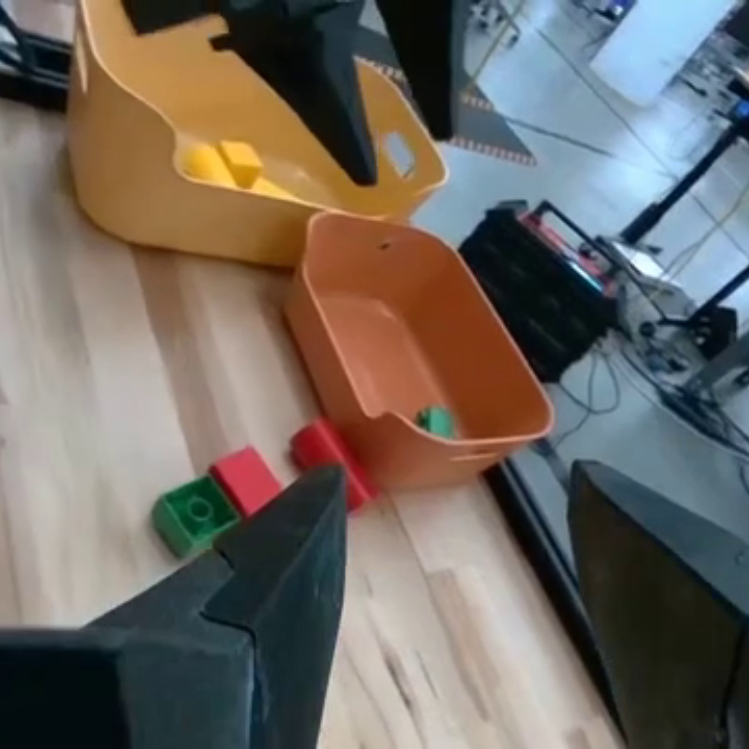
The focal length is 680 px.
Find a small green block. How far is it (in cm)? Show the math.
Location: (196, 512)
Edge pixels: (162, 538), (222, 490)
Span in the image = sqrt((222 - 162)^2 + (538 - 490)^2) = 77 px
Real span: about 3.9 cm
Distance from the camera = focal length * real span / span in the image = 680 * 3.9 / 77 = 34.4 cm
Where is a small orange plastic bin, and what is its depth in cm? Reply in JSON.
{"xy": [408, 350], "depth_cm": 56.7}
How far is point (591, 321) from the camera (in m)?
2.160
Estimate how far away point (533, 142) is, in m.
3.847
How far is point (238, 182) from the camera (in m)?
0.571
